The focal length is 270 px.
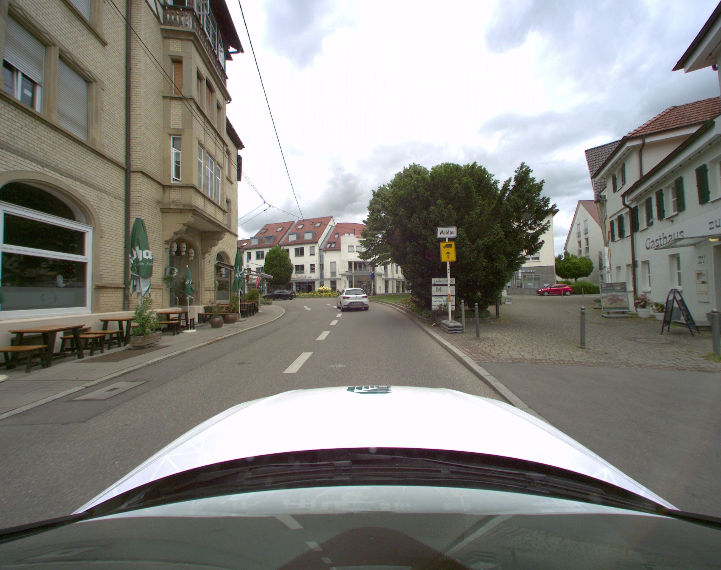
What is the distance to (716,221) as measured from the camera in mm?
7887

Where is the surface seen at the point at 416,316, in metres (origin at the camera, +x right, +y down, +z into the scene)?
(2.19, 1.40, 11.68)

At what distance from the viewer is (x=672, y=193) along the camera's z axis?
10.2 m

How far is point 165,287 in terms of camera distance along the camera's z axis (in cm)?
1010

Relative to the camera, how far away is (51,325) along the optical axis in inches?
246

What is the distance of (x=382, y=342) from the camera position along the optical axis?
7.28m

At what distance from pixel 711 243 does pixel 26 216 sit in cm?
1806

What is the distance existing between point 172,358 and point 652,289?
1753cm

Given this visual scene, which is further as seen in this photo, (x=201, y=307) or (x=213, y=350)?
(x=201, y=307)

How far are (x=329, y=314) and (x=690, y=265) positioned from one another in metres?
14.5

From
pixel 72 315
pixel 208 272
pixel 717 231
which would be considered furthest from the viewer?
pixel 208 272

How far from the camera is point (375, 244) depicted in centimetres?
2659

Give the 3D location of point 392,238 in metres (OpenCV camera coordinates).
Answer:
(1.27, -2.04, 12.50)

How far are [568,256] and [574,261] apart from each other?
4.47 ft

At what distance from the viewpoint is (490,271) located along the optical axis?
9.32m

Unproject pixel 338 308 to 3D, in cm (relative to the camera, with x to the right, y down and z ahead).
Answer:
(-189, 176, 1918)

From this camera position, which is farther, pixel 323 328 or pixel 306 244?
pixel 306 244

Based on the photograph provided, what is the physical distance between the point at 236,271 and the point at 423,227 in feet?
36.4

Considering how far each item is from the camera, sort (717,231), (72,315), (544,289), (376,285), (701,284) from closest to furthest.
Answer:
1. (72,315)
2. (717,231)
3. (701,284)
4. (544,289)
5. (376,285)

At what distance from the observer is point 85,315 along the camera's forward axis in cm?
727

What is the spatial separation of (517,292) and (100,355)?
4327 centimetres

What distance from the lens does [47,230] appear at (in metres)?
8.75

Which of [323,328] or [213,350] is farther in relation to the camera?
[323,328]
